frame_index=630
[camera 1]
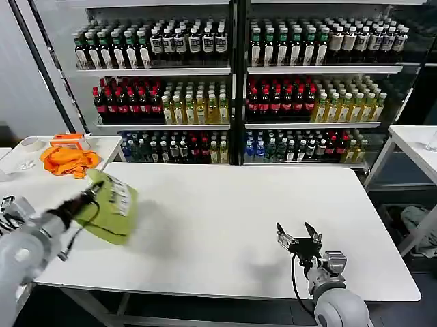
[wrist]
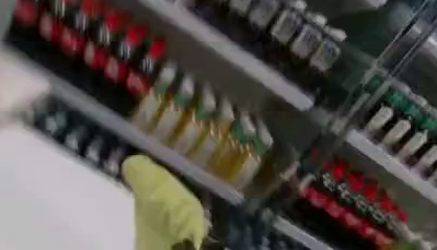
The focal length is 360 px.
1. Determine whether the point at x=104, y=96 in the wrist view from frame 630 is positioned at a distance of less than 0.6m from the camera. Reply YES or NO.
NO
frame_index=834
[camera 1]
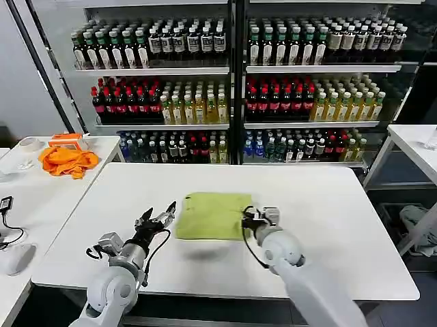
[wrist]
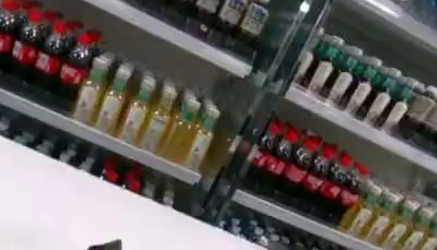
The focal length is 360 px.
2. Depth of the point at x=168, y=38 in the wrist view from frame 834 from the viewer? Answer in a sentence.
The point at x=168, y=38 in the wrist view from frame 834 appears at a camera distance of 1.041m.
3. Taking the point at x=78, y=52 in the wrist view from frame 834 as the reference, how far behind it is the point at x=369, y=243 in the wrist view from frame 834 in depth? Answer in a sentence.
Measured from the camera, the point at x=369, y=243 in the wrist view from frame 834 sits behind the point at x=78, y=52 in the wrist view from frame 834 by 0.303m.
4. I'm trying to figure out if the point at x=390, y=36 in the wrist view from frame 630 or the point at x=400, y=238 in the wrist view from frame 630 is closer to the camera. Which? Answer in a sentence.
Checking the point at x=390, y=36 in the wrist view from frame 630 against the point at x=400, y=238 in the wrist view from frame 630, the one with less depth is the point at x=390, y=36 in the wrist view from frame 630.
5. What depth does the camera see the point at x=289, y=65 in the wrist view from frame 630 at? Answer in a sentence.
The camera's distance to the point at x=289, y=65 in the wrist view from frame 630 comes out to 1.137m.
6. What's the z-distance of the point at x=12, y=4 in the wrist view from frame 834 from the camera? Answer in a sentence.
As far as I can tell, the point at x=12, y=4 in the wrist view from frame 834 is 0.959m from the camera.
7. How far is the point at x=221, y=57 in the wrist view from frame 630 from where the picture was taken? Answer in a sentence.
Measured from the camera, the point at x=221, y=57 in the wrist view from frame 630 is 1.338m away.
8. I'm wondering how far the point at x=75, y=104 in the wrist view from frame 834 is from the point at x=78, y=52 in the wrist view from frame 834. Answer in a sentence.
The point at x=78, y=52 in the wrist view from frame 834 and the point at x=75, y=104 in the wrist view from frame 834 are 0.145m apart.
